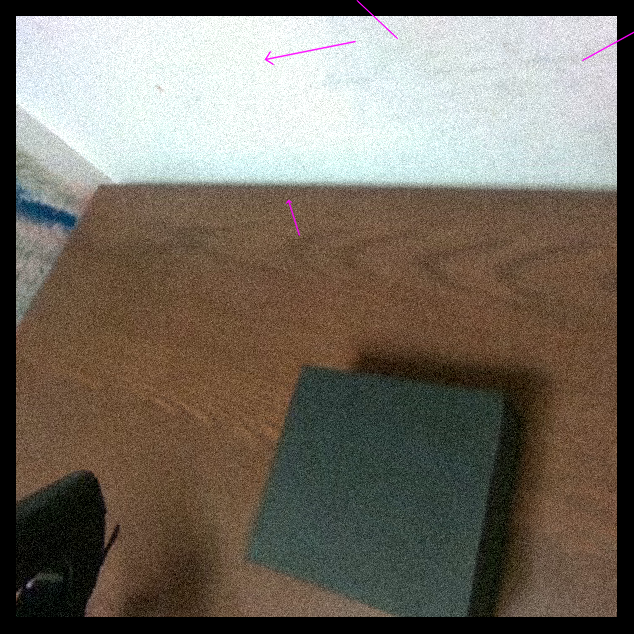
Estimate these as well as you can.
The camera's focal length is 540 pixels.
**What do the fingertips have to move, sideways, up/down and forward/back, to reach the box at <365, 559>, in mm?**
right: 3 mm, down: 283 mm, forward: 237 mm

